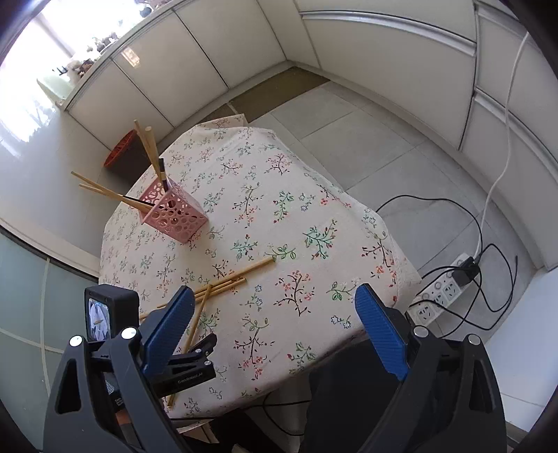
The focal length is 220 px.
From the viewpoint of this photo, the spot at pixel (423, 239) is 44.7 cm away.
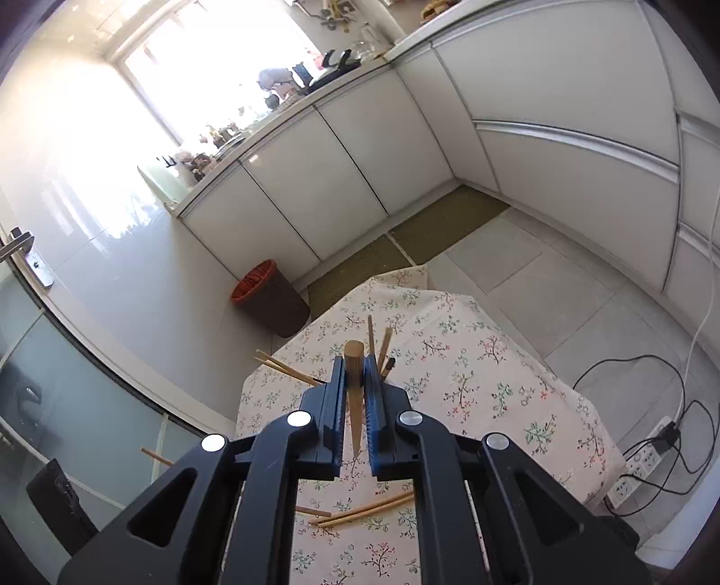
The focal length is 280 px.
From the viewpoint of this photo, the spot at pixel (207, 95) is 126.5 cm away.
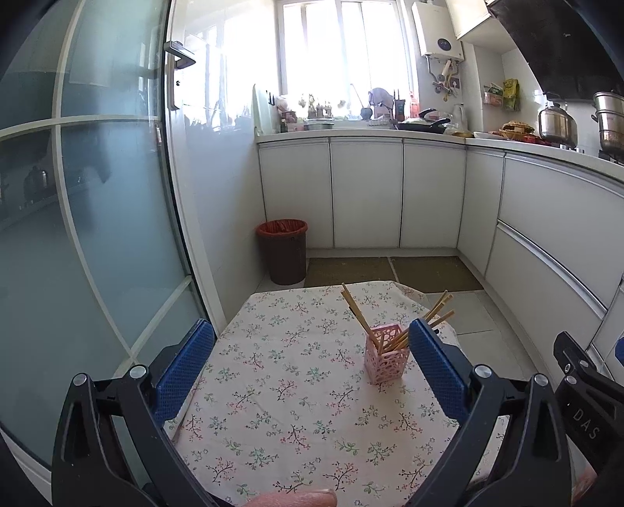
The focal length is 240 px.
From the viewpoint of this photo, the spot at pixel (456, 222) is 130.0 cm away.
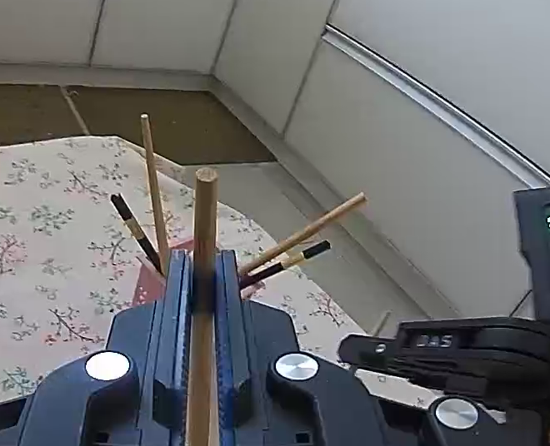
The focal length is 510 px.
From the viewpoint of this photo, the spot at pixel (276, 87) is 133.7 cm away.
